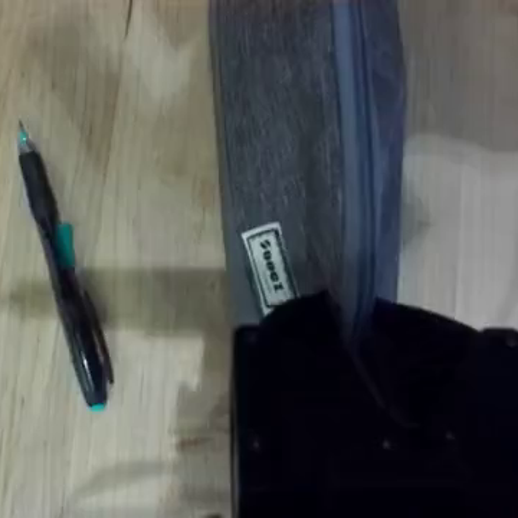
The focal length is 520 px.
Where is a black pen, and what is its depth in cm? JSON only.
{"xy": [56, 232], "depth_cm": 25.8}
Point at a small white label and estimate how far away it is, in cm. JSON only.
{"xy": [264, 243], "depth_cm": 20.0}
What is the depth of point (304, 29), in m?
0.182
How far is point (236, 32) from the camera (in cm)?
20.4
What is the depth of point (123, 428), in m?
0.253
